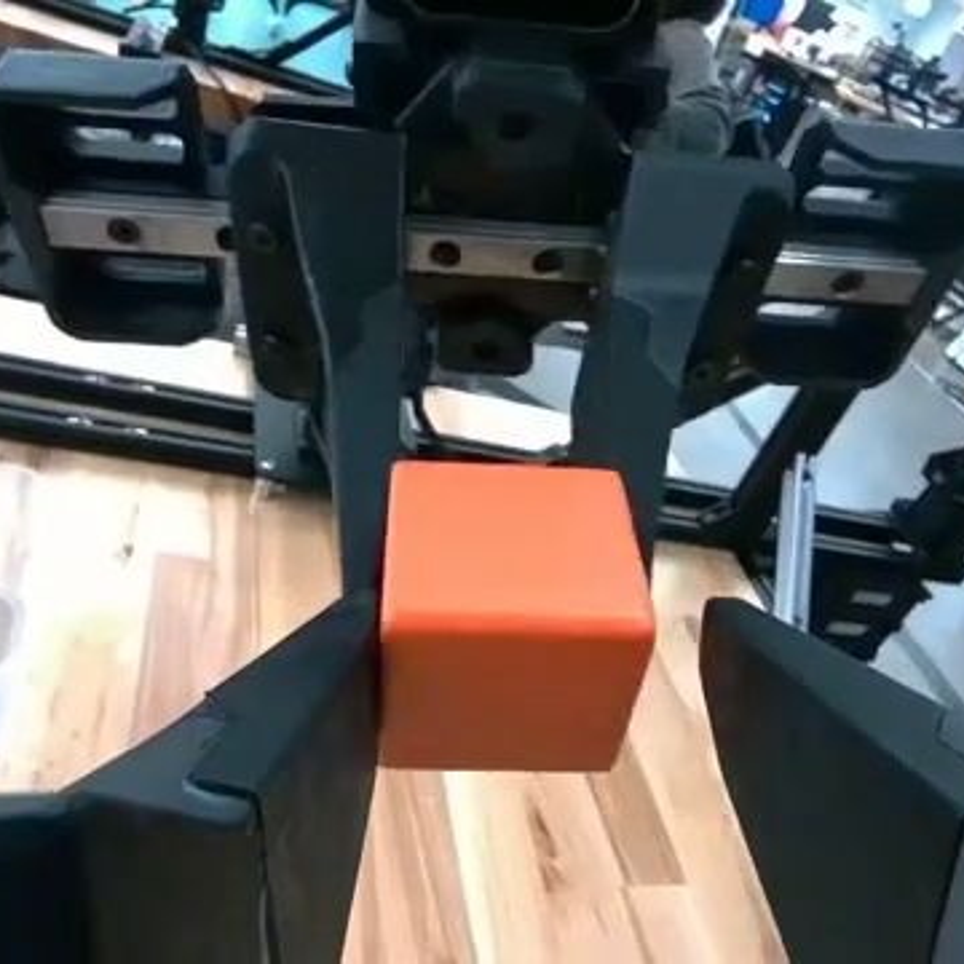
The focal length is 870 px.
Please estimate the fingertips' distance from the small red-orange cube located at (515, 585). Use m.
I estimate 0.011m.

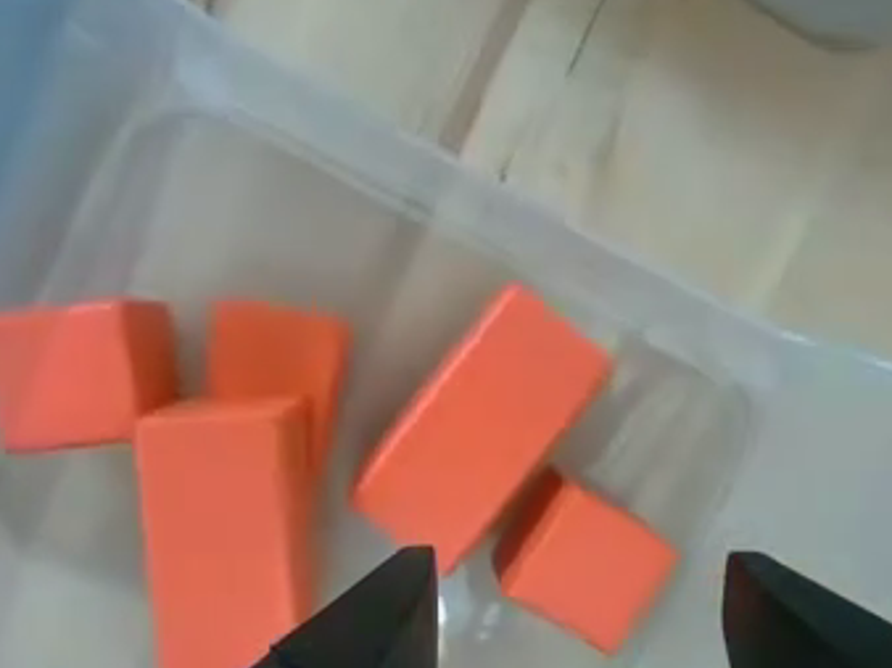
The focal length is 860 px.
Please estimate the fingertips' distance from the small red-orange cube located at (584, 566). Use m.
I estimate 0.089m.

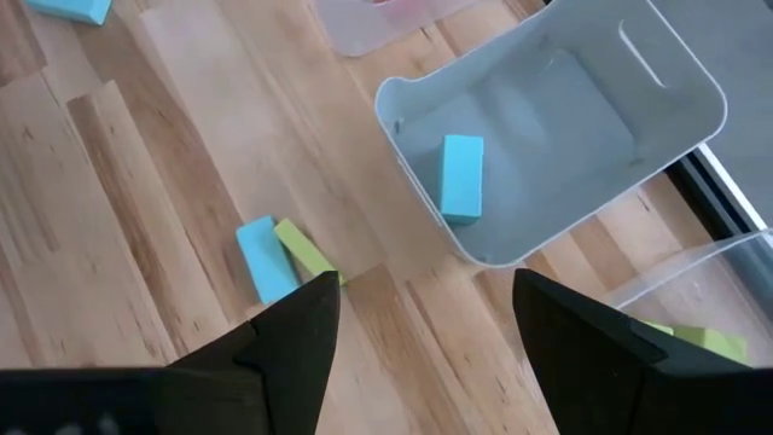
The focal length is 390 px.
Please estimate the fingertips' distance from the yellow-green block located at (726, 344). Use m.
I estimate 0.271m.

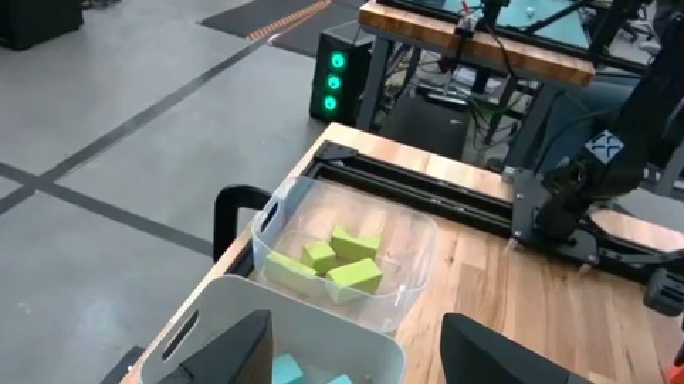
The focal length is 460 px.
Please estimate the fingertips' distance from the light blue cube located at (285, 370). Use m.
I estimate 0.349m.

